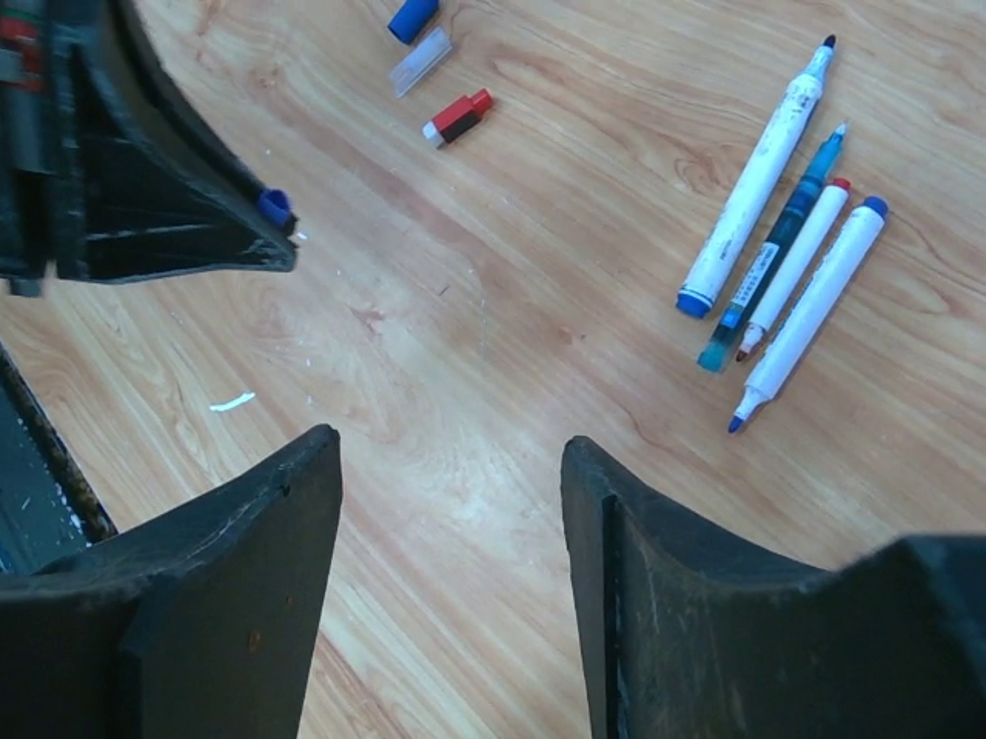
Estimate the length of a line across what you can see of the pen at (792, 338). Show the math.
Physical span: about 11.2 cm
Endpoints: (733, 432), (880, 199)
Span in the image = sqrt((880 - 733)^2 + (432 - 199)^2) = 275 px
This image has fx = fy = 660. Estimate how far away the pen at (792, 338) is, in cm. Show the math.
Depth = focal length * physical span / span in the image = 660 * 11.2 / 275 = 26.9 cm
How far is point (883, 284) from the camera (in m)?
0.268
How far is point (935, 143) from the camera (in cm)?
27.1
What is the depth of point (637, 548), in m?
0.081
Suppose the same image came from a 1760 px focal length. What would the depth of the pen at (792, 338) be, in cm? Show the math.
Depth = focal length * physical span / span in the image = 1760 * 11.2 / 275 = 71.7 cm
